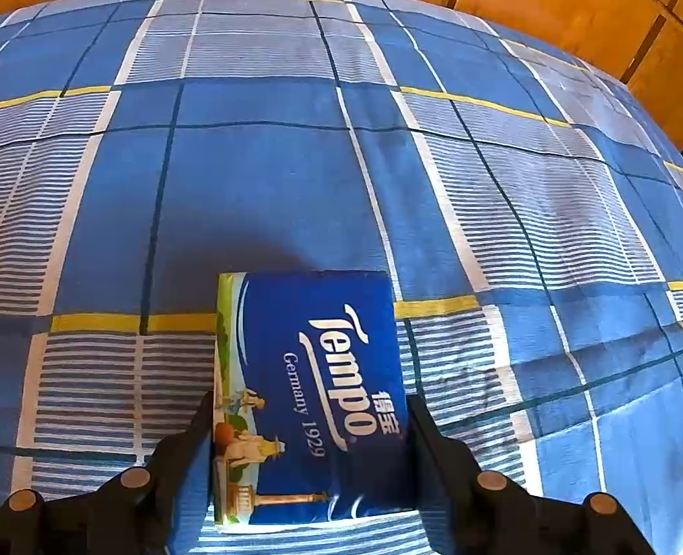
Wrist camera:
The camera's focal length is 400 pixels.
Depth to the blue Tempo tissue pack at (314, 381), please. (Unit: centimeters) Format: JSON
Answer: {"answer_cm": 9.7}
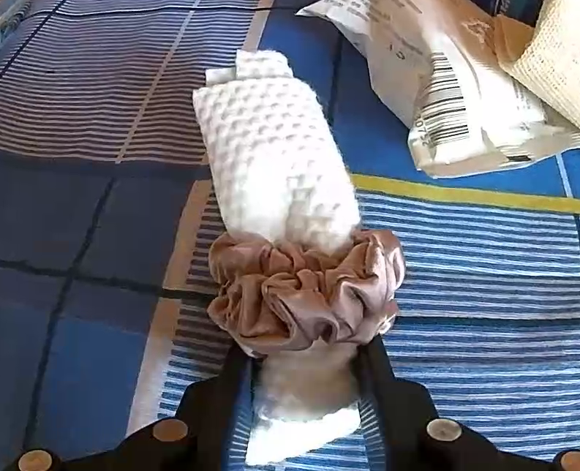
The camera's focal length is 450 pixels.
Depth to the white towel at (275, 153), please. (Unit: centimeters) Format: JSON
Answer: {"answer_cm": 11.6}
